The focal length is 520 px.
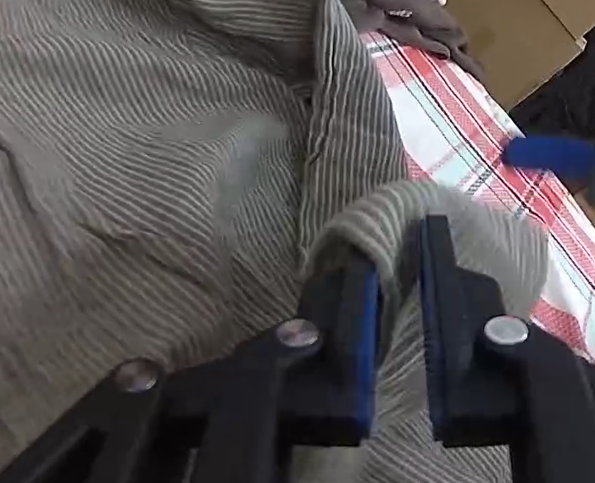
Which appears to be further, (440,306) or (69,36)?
(69,36)

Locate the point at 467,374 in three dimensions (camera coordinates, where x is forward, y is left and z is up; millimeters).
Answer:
(77, -25, -22)

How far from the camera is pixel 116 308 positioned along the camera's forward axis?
16.0 cm

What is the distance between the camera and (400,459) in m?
0.188

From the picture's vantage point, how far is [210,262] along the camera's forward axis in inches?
6.95

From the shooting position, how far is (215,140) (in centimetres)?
21.0

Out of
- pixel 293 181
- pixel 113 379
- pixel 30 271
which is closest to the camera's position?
pixel 113 379

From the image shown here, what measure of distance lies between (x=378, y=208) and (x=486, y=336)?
4.8 cm

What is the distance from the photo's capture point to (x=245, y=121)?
0.748ft

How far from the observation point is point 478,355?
0.079 metres

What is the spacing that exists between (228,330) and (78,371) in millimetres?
52

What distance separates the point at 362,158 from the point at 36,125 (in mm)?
128

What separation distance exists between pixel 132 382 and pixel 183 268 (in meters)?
0.098

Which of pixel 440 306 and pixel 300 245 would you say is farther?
pixel 300 245

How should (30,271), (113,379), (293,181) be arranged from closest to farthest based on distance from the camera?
(113,379) → (30,271) → (293,181)

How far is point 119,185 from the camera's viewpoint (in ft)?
0.589

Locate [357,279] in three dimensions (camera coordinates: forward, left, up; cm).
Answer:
(10.0, -1.1, -0.7)

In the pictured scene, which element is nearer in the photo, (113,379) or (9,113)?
(113,379)

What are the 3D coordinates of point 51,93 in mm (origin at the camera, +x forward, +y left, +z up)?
(181, 98, 50)

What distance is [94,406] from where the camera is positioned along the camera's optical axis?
0.072m

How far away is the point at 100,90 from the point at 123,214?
2.29 inches

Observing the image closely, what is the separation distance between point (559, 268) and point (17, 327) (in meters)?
0.401

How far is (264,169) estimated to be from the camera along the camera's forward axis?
222 millimetres
